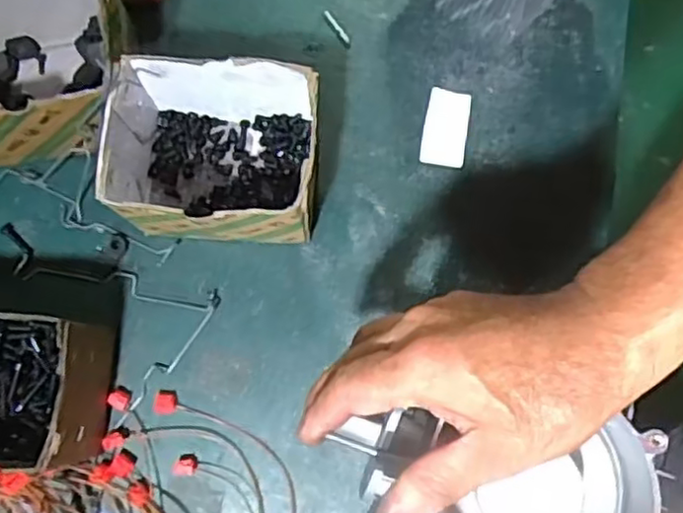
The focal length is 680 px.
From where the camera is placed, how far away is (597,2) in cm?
57.6

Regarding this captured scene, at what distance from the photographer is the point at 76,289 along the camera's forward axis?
0.537m

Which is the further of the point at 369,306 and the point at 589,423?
the point at 369,306

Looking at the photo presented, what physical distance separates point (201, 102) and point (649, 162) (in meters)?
1.004

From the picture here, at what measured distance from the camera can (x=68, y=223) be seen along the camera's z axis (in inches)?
21.38

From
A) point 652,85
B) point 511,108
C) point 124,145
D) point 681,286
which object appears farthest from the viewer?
point 652,85

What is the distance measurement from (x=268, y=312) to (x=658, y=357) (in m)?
0.319

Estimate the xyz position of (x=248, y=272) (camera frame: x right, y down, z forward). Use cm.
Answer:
(-7.4, 1.3, 53.9)

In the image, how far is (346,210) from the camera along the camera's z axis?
0.549 meters

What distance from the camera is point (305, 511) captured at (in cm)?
51.3

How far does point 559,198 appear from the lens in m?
0.546

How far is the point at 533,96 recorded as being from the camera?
56.7 cm

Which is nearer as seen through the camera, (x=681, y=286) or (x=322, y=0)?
(x=681, y=286)

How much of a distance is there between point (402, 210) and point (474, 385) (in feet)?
0.910

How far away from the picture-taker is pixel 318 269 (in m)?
0.544

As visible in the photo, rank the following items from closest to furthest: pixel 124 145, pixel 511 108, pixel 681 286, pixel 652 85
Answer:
pixel 681 286, pixel 124 145, pixel 511 108, pixel 652 85

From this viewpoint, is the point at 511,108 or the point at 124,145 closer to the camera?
the point at 124,145

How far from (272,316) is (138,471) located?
6.04 inches

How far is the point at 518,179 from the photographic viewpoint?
1.804 ft

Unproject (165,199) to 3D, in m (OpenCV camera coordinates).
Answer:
(-0.141, -0.045, 0.544)

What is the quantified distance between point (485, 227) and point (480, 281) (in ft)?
0.143

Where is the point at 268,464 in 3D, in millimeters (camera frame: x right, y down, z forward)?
(-55, 158, 520)

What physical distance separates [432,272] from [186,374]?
207 mm
